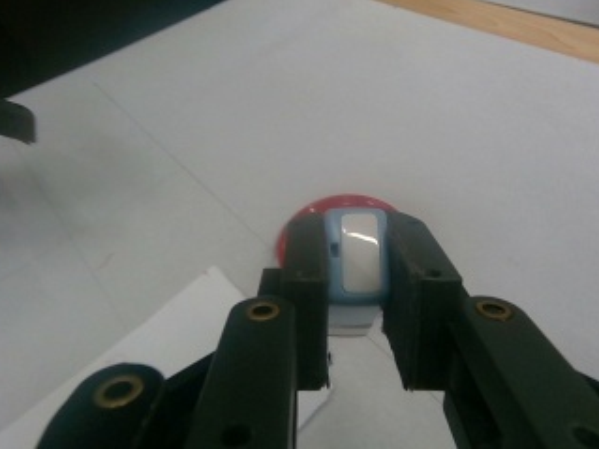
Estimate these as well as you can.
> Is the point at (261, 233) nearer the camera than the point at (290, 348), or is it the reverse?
point at (290, 348)
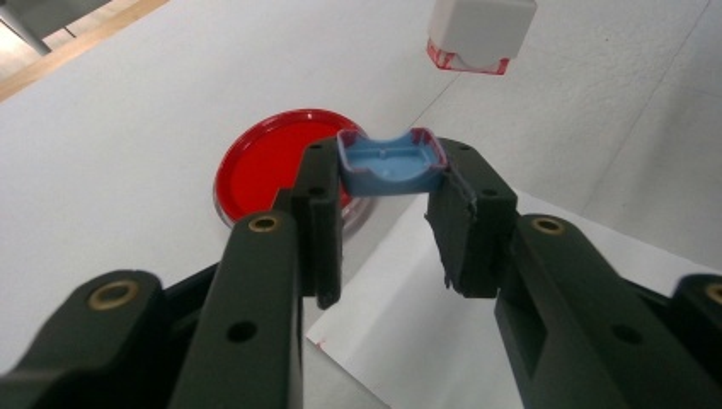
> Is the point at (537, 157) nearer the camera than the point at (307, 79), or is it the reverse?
point at (537, 157)
